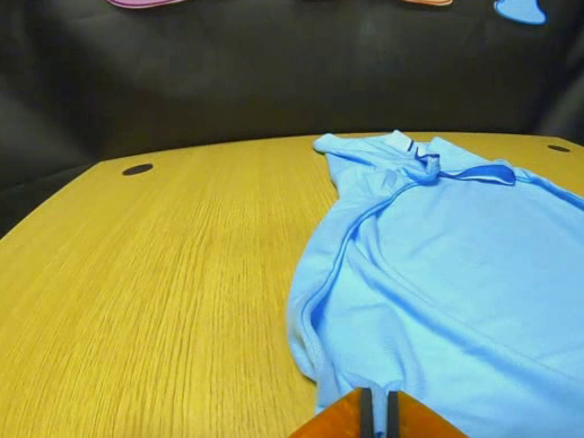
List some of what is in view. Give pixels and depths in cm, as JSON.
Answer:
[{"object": "wooden table", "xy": [115, 324], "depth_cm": 21.3}, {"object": "blue shirt", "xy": [477, 303], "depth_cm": 19.7}]

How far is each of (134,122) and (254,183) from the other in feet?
1.230

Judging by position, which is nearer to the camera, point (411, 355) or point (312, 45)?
point (411, 355)

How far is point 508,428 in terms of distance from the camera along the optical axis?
0.361ft

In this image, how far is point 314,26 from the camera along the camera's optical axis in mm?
598

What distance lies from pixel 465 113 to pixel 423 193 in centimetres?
48.3

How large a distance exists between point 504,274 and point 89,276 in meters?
0.328

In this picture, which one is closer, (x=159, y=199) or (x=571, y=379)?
(x=571, y=379)

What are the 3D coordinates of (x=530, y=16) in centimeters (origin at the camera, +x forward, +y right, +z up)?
(58.4, 49.8, 57.0)

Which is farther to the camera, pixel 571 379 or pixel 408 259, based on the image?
pixel 408 259

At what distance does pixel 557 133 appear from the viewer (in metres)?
0.736

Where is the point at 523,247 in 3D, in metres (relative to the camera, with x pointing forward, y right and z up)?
(0.249, 0.186, -0.024)

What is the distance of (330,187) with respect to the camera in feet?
1.343

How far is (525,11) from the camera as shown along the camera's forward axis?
0.579m

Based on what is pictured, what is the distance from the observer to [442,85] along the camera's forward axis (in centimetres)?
67.7

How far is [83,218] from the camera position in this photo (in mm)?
395

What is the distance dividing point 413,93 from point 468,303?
0.619m

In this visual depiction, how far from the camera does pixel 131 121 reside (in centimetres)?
64.1
